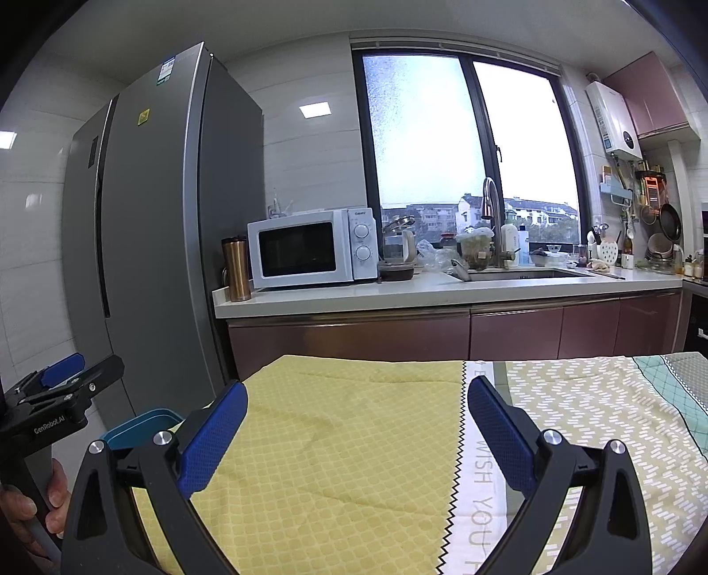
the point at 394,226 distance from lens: 1.14 metres
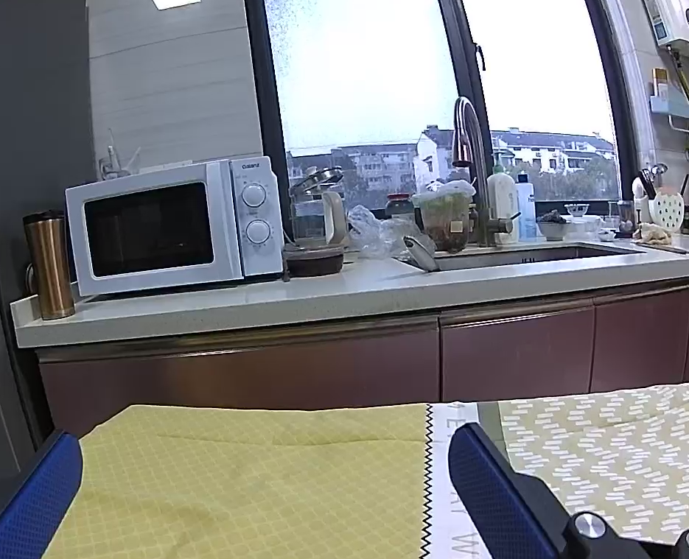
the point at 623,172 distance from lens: 1.56 metres
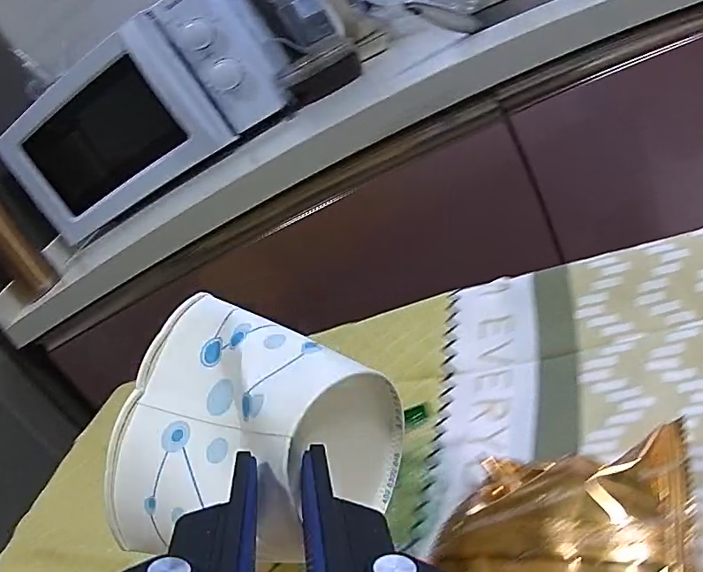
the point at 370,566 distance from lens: 0.08 metres
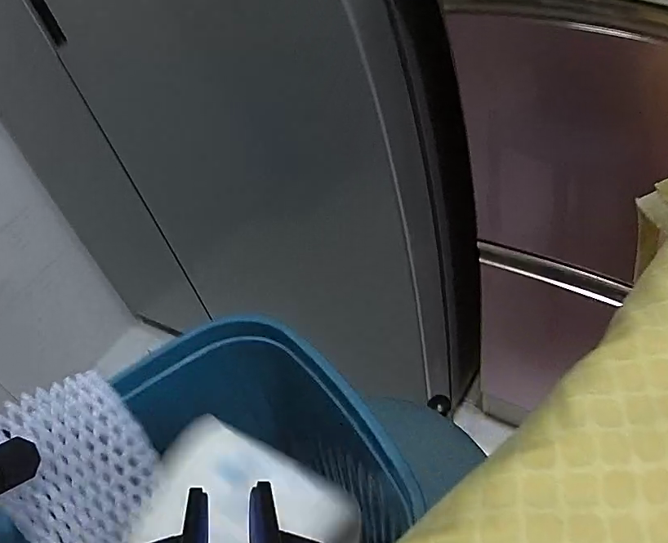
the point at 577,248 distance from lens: 0.55 metres
